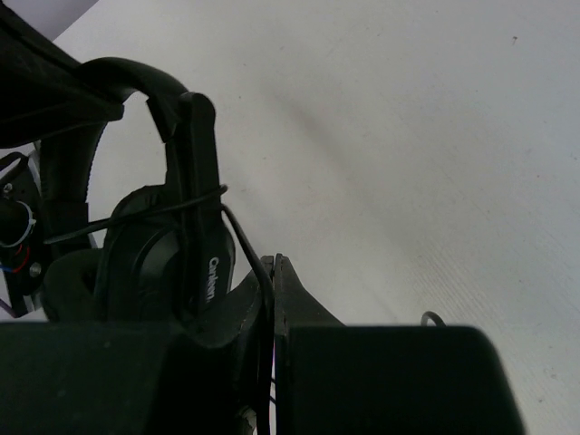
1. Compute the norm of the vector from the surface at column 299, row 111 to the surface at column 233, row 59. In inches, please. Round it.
5 in
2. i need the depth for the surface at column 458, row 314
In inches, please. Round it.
13 in
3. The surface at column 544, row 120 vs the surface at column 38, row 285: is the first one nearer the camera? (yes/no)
Yes
